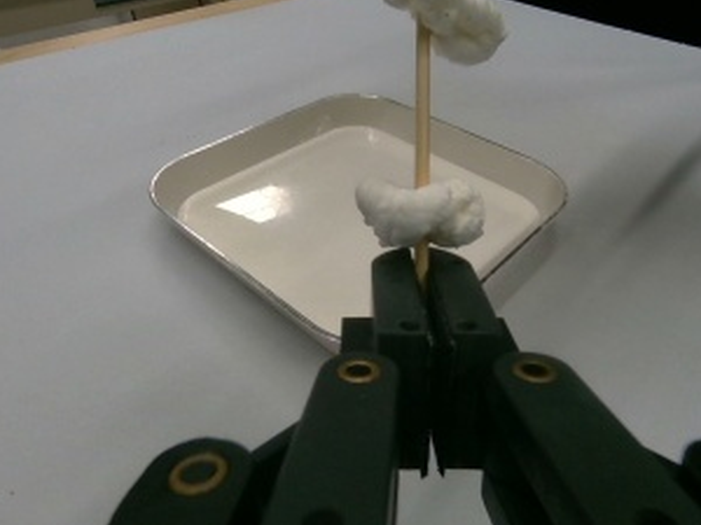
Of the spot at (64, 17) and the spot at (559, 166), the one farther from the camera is the spot at (64, 17).
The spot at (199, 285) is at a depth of 206 mm.
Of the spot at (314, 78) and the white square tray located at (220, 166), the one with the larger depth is the spot at (314, 78).
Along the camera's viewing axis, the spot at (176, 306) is 197 mm out.
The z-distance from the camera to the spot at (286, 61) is 384 mm.
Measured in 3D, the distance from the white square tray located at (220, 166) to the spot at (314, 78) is 143 mm.
